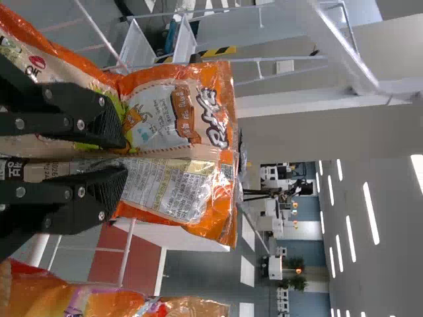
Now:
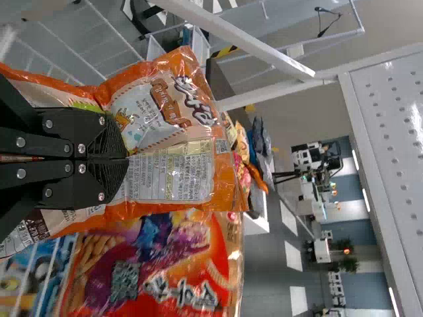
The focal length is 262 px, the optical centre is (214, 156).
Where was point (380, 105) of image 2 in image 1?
out of view
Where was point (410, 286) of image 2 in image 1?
out of view
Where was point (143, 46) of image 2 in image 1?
[123, 29]
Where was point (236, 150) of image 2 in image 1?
hidden
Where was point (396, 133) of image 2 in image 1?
out of view
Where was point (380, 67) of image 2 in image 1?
out of view
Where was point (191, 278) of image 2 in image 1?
out of view
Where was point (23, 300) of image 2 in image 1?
out of view
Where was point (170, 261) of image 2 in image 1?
out of view
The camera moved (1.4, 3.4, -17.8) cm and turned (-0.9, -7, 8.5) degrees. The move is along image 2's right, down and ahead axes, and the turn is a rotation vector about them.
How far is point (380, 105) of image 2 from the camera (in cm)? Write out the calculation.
Same point in image 1: out of view, so can't triangulate
Estimated depth ≈ 33.2 cm
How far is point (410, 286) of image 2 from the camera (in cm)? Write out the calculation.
Same point in image 1: out of view, so can't triangulate
Estimated depth ≈ 24.9 cm
